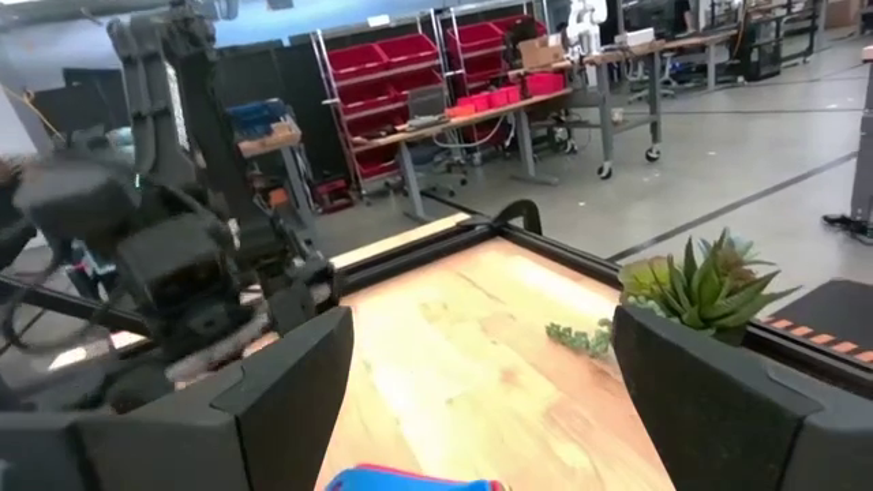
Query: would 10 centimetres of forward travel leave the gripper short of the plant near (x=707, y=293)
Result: yep
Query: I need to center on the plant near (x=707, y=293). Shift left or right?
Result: That's right.
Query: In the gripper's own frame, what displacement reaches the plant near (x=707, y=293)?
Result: Shift 18.6 centimetres right, 8.9 centimetres down and 19.2 centimetres forward.
